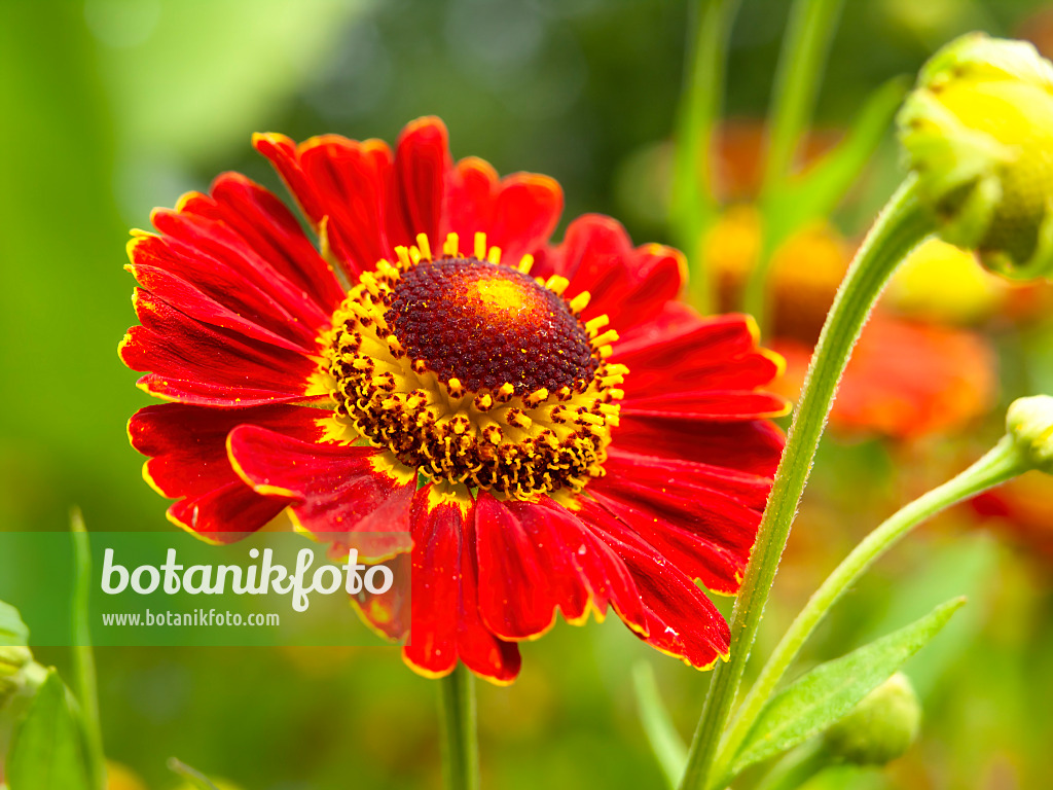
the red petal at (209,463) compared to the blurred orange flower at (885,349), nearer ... The red petal.
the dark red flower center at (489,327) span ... 1.6 cm.
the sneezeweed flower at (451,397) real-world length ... 4.9 cm.
